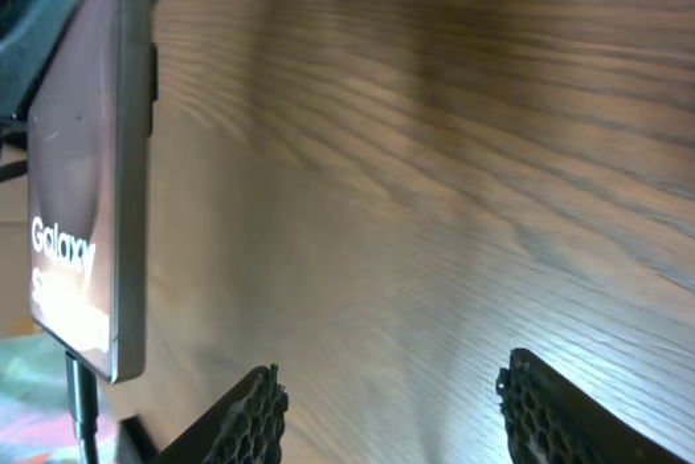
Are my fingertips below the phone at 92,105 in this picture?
Yes.

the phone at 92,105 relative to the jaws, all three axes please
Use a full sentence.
Expressed in the hand's own frame, the displacement to the phone at 92,105 is 7.5 centimeters to the left, 5.6 centimeters up and 4.4 centimeters forward.

